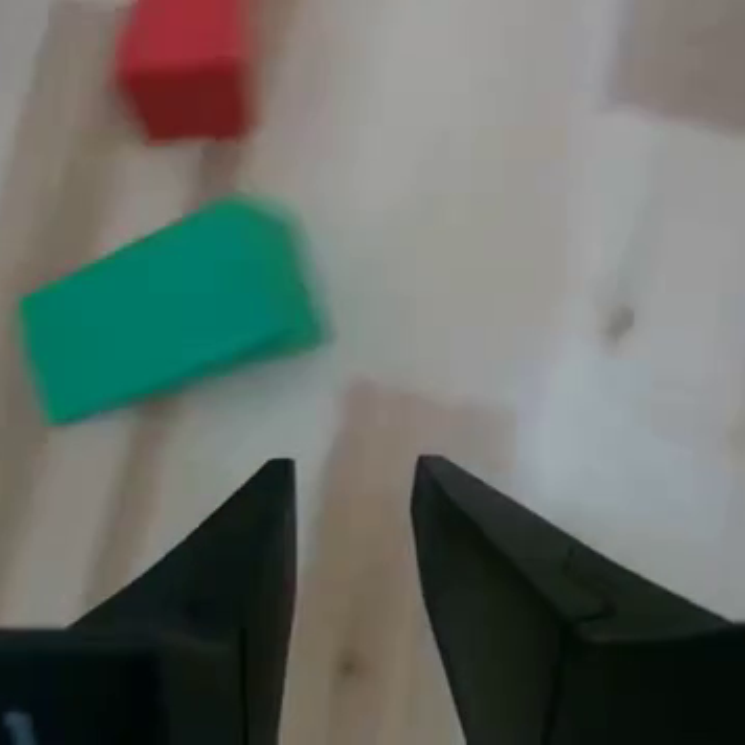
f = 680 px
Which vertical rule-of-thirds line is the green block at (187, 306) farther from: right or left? right
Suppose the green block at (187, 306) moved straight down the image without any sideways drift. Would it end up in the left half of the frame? yes
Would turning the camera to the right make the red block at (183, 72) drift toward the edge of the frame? yes
